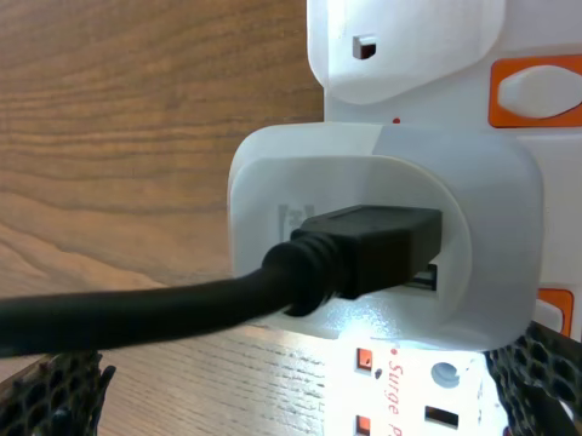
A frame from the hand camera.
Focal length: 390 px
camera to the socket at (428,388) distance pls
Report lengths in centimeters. 10.9 centimeters
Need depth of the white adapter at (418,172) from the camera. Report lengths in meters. 0.070 meters
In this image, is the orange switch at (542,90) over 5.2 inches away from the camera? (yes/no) no
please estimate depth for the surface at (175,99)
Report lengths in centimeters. 17.2 centimeters
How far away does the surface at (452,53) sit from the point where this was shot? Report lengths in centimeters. 9.2 centimeters
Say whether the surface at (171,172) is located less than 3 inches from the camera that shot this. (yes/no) no
